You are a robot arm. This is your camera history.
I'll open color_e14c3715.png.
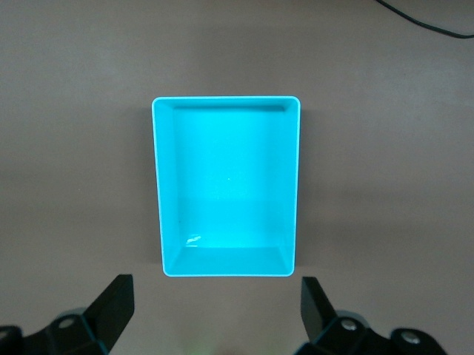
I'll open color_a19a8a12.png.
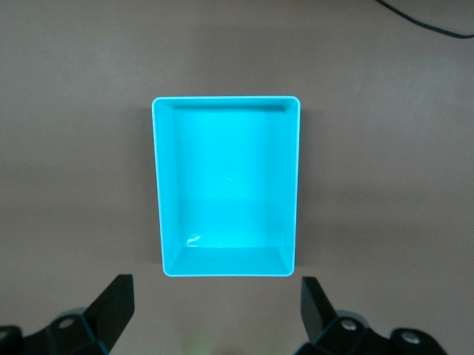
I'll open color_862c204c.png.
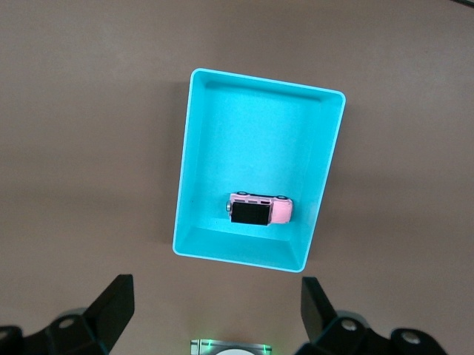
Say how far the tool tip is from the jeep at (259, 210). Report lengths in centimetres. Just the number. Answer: 36.6
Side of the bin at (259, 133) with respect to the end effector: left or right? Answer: right
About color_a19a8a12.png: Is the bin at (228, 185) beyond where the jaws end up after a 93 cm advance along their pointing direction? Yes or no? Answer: no
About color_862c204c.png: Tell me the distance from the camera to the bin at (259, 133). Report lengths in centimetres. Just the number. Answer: 53.3
